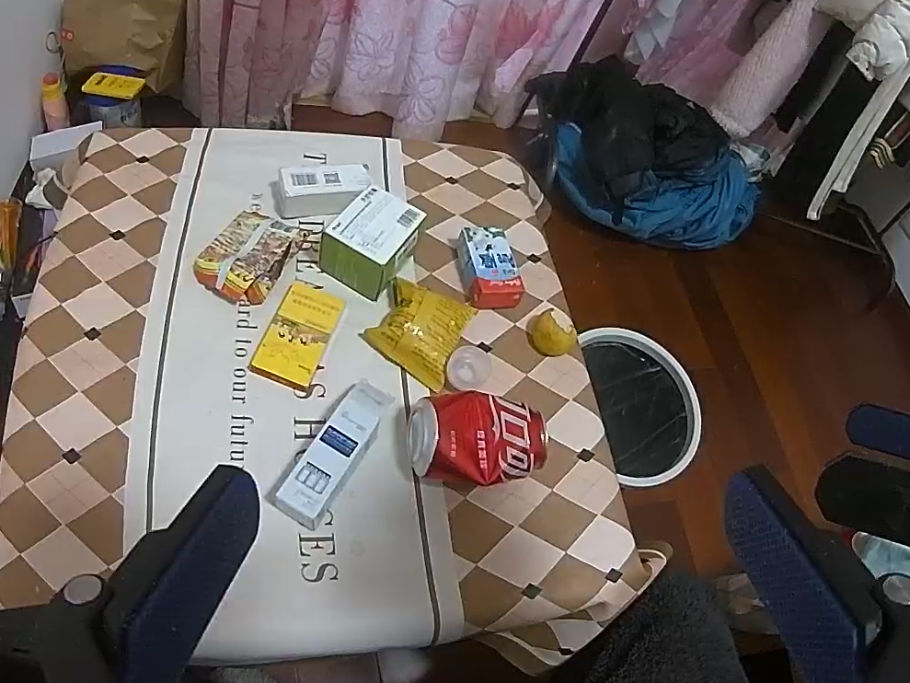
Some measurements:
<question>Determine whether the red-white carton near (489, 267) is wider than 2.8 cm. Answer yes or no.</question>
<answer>yes</answer>
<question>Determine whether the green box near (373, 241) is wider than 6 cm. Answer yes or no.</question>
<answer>yes</answer>
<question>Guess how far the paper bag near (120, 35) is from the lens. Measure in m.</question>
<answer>0.941 m</answer>
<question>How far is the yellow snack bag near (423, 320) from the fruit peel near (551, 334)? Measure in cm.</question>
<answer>13.4 cm</answer>
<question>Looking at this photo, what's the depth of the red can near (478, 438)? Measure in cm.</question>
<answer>45.2 cm</answer>
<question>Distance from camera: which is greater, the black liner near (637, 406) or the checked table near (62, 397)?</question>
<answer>the black liner</answer>
